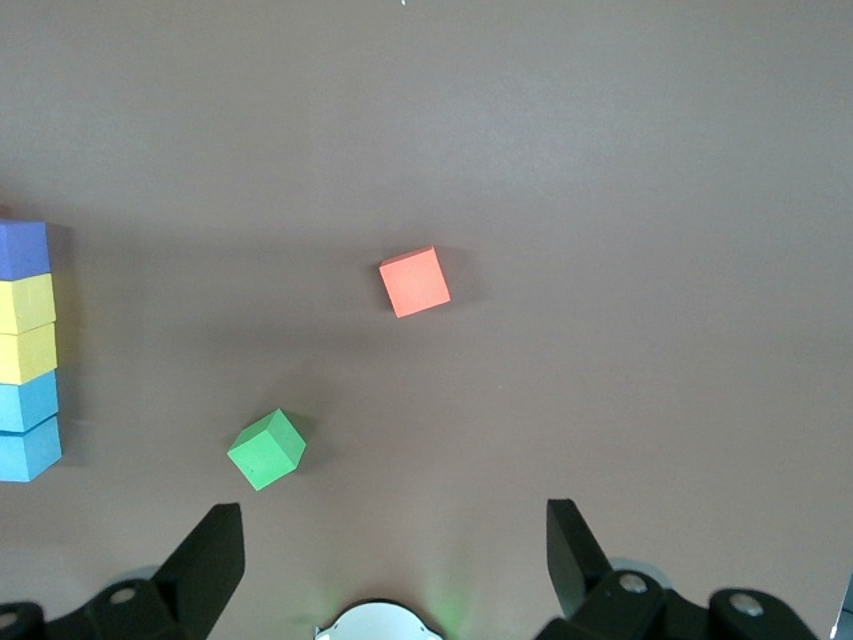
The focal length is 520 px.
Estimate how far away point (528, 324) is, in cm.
63.8
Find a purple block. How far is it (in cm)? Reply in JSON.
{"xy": [24, 259], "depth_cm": 56.6}
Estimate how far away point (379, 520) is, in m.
0.710
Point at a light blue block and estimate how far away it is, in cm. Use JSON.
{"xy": [31, 452], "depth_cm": 62.8}
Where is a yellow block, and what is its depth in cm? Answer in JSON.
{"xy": [28, 354], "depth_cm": 59.5}
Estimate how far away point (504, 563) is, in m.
0.731
